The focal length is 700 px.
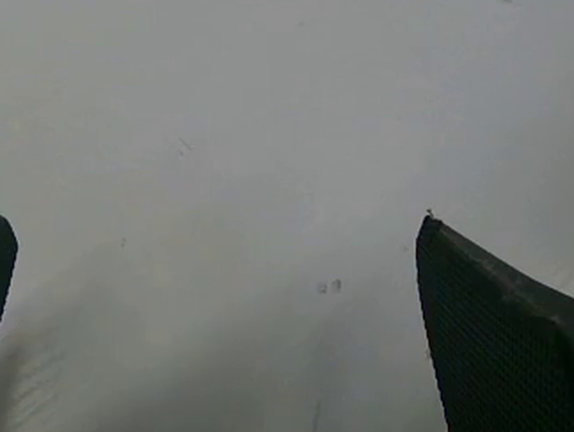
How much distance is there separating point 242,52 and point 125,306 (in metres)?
0.099

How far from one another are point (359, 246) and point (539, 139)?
96 mm

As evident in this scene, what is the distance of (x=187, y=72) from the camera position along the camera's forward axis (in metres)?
0.233

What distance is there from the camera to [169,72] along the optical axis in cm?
23.0

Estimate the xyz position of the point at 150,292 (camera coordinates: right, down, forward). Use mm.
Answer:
(-41, 22, 206)

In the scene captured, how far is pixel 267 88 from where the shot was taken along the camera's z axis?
242 mm

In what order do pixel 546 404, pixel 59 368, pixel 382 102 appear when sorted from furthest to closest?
pixel 382 102
pixel 59 368
pixel 546 404

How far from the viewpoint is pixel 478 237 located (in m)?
0.254

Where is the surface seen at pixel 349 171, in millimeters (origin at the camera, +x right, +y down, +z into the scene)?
(21, -16, 243)

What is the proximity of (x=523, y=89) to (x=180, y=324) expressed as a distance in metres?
0.172

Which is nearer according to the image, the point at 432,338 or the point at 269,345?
the point at 432,338

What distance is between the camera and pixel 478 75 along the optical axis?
0.917 feet

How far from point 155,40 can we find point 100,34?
19mm

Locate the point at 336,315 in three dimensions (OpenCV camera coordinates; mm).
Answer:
(15, 31, 225)

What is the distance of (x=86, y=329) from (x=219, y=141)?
0.075m

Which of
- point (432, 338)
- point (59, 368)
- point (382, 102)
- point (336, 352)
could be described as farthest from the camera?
point (382, 102)

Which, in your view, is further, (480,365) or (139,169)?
(139,169)

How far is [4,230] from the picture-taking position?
0.458 feet

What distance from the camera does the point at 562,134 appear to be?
0.934 feet

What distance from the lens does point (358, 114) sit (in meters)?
0.252

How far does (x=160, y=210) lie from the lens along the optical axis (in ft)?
0.704

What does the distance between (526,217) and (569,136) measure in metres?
0.047

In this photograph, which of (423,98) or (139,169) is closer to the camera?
(139,169)
